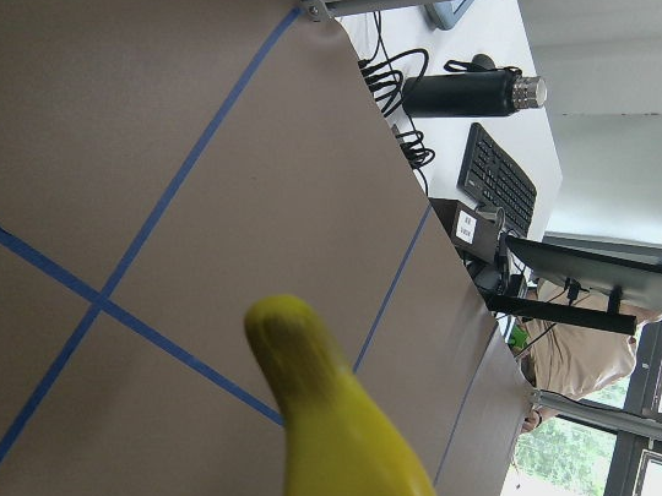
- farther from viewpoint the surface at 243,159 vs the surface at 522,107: the surface at 522,107
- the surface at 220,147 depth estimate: 539 mm
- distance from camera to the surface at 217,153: 537 mm
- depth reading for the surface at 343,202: 709 mm
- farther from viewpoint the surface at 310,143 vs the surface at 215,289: the surface at 310,143
